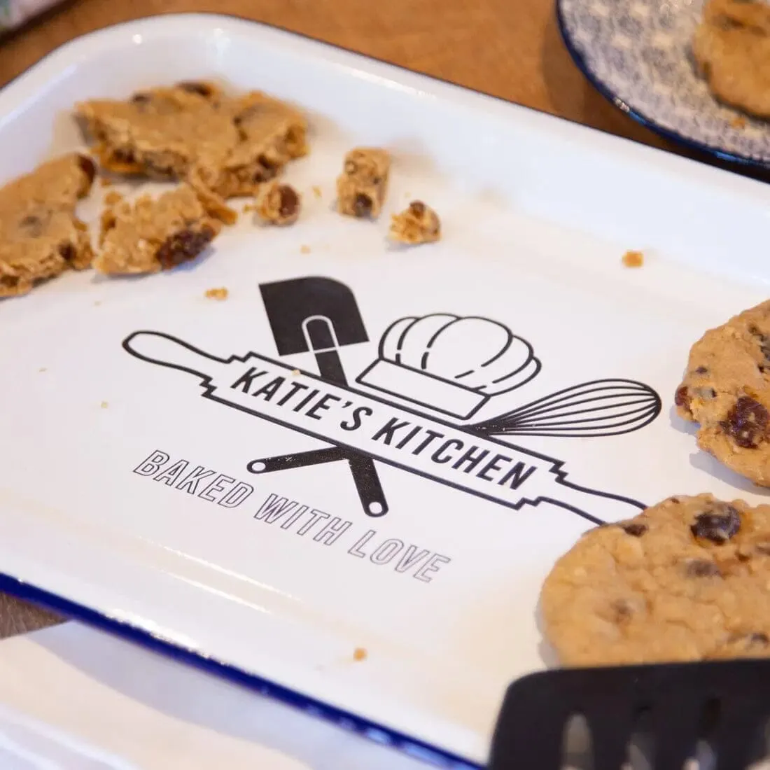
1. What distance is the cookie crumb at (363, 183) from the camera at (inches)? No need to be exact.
14 inches
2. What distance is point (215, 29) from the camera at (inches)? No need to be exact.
15 inches
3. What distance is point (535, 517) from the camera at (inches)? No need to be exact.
12 inches
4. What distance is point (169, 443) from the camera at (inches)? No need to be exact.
12 inches
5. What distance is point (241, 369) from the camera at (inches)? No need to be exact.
13 inches
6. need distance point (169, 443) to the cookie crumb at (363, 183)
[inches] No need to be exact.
4 inches
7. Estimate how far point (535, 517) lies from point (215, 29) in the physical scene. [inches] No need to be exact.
7 inches
